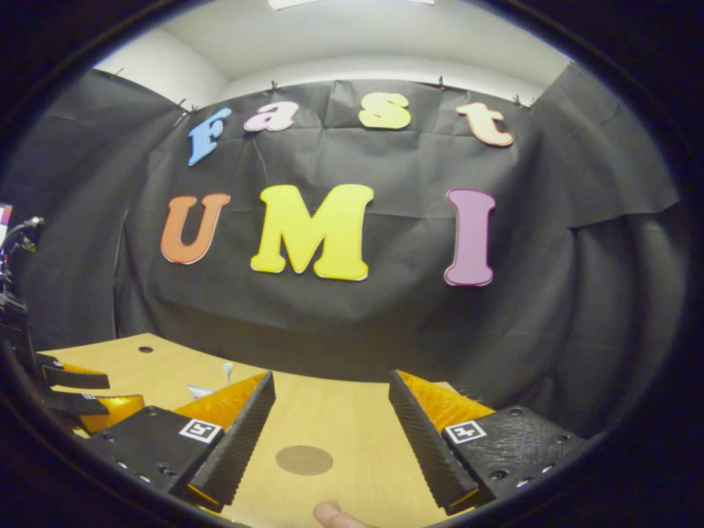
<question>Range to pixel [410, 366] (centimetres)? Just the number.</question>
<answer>62.7</answer>
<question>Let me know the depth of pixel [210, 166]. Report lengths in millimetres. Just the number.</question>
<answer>784</answer>
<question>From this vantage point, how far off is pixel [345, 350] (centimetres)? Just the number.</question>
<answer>63.9</answer>
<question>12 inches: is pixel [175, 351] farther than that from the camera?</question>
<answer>yes</answer>
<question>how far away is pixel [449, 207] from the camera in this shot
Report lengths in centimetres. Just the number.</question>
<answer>61.4</answer>
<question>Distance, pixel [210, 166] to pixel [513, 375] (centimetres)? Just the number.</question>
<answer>143.6</answer>
